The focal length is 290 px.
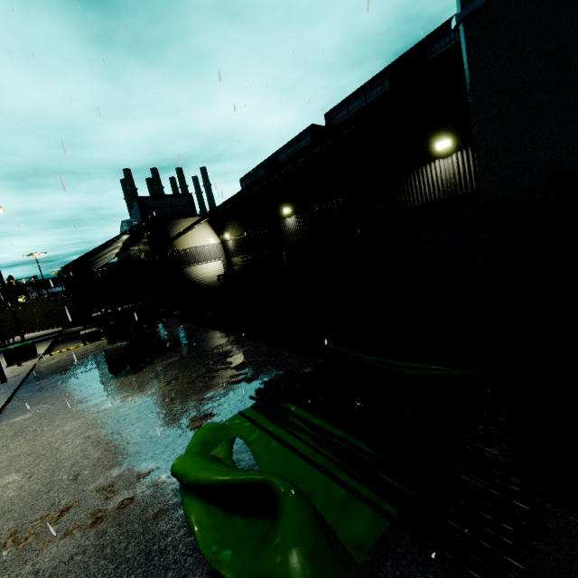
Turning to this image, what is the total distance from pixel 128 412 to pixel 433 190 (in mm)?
12286

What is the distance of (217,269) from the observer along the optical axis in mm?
26812

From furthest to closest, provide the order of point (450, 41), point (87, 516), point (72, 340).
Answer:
point (72, 340) > point (450, 41) > point (87, 516)

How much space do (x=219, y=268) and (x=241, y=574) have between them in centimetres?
2524

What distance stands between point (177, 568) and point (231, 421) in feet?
9.23

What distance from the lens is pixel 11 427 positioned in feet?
28.1

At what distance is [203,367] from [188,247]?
17.3m

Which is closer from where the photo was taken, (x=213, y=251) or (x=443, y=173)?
(x=443, y=173)

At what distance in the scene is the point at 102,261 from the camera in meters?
34.0

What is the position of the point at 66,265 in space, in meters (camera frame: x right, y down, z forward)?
(-15.57, -1.61, 20.22)

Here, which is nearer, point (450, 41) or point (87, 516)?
point (87, 516)

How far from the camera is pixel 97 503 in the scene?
4703mm

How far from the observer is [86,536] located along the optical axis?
13.5ft

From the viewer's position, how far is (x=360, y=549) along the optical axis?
3.08 m

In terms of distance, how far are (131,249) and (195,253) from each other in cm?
1152

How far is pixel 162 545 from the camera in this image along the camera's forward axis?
12.1 ft

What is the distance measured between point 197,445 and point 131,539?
1.54 metres

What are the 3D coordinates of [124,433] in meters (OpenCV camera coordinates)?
(-3.84, 3.38, 6.73)

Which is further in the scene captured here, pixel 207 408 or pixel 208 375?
pixel 208 375

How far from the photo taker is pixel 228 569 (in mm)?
3043

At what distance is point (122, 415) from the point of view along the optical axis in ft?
25.2

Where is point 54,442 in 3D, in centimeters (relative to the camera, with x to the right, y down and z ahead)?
(-575, 376, 709)

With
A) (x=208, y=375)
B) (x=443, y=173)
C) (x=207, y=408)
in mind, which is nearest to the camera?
(x=207, y=408)
